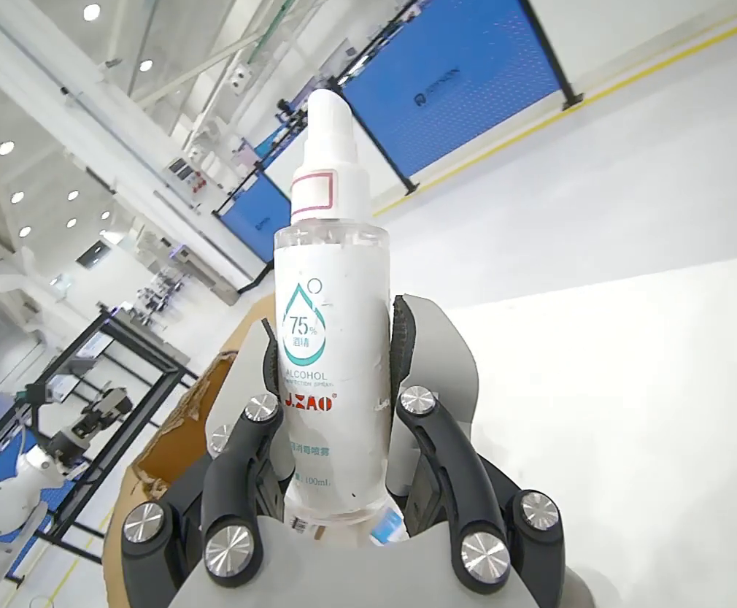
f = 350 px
**in the picture how much farther away the surface at <570, 30> is than the surface at <703, 62>**
0.411m

**Along the optical axis, what's the offset from the surface at <655, 368> to the surface at <516, 310>?**
0.160m

**Depth of the surface at <644, 468> minus depth of the surface at <723, 544>?**
0.059m

**How far does the surface at <676, 339> lie from the point of view of this shot?**
0.295m

**Measure the surface at <655, 368> to the surface at <516, 310>, straight line.**
0.178m

**Tell me how far it is between the surface at <676, 339> and the surface at <644, 468>.**
0.121m

